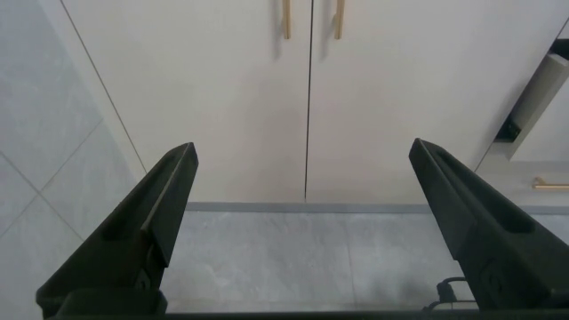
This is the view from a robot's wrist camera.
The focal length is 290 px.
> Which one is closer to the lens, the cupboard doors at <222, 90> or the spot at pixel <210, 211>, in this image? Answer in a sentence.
Of the cupboard doors at <222, 90> and the spot at pixel <210, 211>, the one in front from the camera's view is the cupboard doors at <222, 90>.
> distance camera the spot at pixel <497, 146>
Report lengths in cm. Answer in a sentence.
The range from the camera to the spot at pixel <497, 146> is 60.9 cm.
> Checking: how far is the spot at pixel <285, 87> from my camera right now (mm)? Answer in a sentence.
The spot at pixel <285, 87> lies at roughly 535 mm from the camera.
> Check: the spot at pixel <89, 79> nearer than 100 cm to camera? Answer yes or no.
Yes
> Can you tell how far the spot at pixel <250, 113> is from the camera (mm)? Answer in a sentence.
The spot at pixel <250, 113> is at a depth of 578 mm.
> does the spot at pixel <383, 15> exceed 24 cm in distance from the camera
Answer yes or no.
Yes
